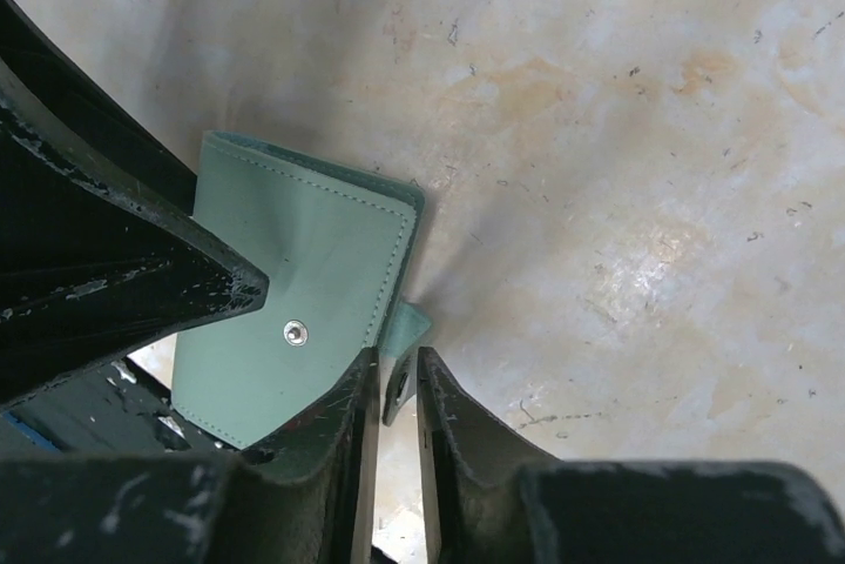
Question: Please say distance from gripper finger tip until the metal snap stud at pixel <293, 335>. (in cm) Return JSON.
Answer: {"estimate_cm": 4.2}

